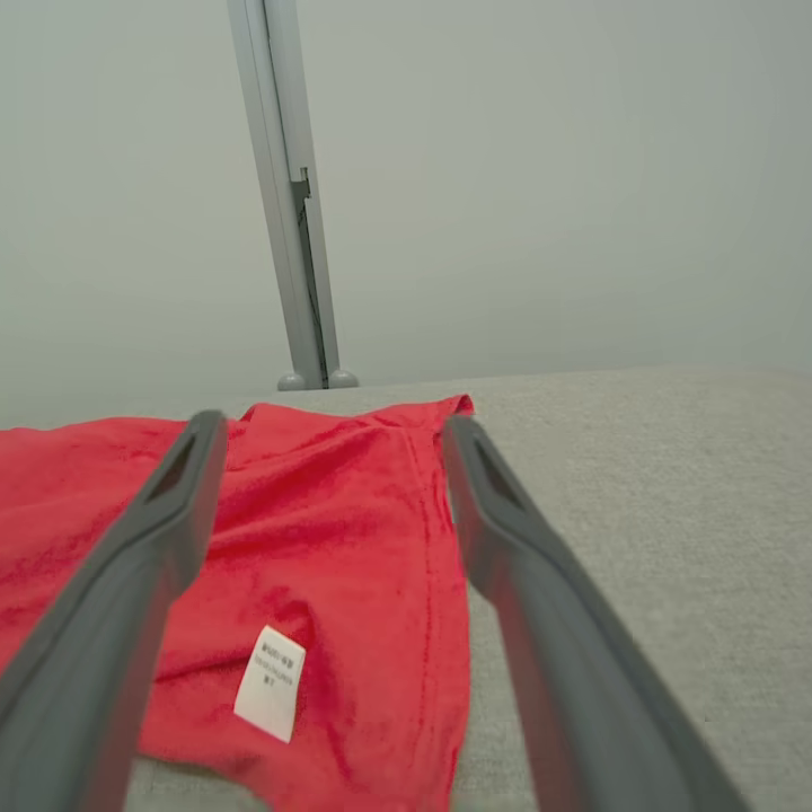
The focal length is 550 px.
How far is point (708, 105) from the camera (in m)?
0.550
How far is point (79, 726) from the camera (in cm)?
5.5
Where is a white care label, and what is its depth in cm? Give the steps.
Location: (266, 697)
Endpoints: (260, 727), (289, 639)
Apparent size = √((289 - 260)² + (727 - 639)²) = 93 px
Actual size ≈ 3.1 cm
Depth = focal length × actual size / apparent size = 550 × 3.1 / 93 = 18.3 cm
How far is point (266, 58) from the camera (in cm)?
58.3
